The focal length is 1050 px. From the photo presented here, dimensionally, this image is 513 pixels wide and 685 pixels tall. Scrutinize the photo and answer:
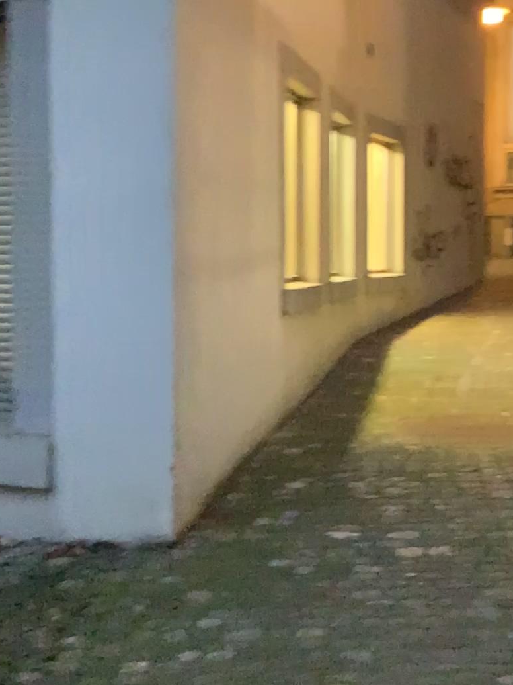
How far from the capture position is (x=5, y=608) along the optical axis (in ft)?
11.5

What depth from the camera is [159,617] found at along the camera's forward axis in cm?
332

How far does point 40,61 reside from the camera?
4066 millimetres

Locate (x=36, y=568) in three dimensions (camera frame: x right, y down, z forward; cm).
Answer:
(-78, 80, 385)

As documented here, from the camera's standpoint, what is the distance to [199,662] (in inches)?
119

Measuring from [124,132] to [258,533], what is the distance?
157 cm

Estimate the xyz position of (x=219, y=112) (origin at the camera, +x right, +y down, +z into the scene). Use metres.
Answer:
(-0.16, -0.99, 4.47)

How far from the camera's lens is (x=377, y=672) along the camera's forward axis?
2.89 meters

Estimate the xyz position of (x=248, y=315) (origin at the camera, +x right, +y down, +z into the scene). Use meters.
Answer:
(-0.03, -0.12, 4.76)

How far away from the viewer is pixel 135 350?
12.8ft

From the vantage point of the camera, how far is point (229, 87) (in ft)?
14.8

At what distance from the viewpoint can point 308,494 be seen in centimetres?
442

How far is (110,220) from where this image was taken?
3.93 m
